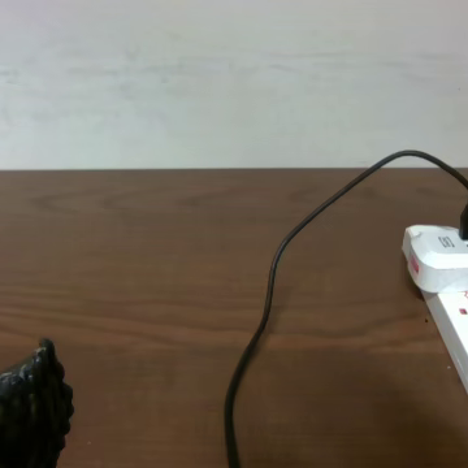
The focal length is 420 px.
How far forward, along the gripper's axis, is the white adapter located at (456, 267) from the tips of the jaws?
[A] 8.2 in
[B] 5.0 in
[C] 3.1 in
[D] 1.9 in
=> [A] 8.2 in
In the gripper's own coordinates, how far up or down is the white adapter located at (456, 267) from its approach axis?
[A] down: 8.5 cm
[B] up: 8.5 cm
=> [A] down: 8.5 cm
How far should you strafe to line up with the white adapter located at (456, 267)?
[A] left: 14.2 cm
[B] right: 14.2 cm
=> [B] right: 14.2 cm
